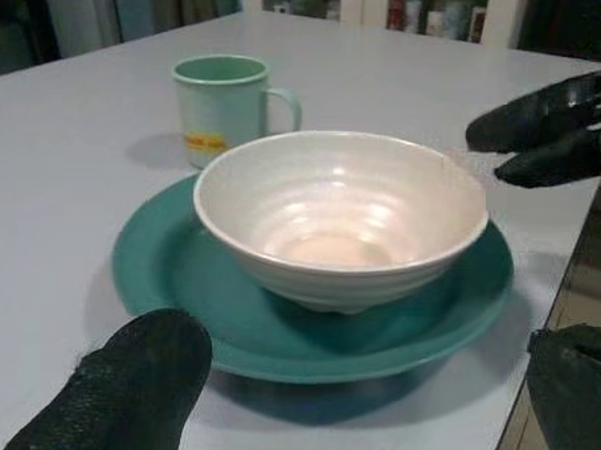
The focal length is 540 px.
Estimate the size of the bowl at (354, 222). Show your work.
Real span ≈ 13.9 cm
Endpoints: (201, 222), (486, 222)
Span in the image = 486 − 201 = 285 px
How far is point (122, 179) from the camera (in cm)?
41.6
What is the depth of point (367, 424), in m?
0.244
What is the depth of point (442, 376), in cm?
26.8
